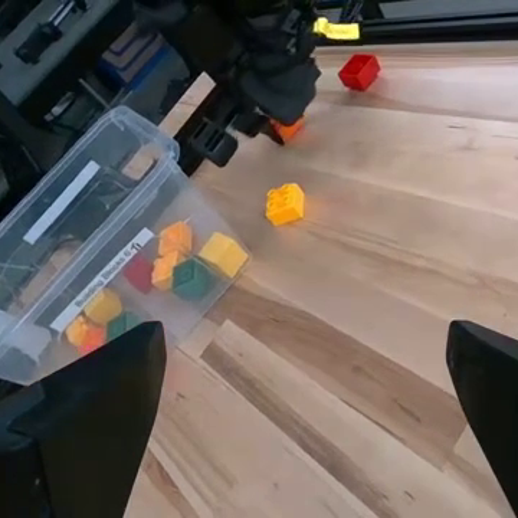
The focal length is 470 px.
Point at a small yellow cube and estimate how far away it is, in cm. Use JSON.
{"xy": [285, 196], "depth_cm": 46.1}
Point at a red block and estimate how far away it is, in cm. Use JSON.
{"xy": [360, 71], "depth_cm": 50.2}
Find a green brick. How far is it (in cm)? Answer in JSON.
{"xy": [193, 279], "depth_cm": 43.0}
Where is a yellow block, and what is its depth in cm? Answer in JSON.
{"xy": [222, 252], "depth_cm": 43.5}
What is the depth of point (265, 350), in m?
0.400
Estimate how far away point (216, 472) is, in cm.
36.1
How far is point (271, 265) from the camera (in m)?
0.451
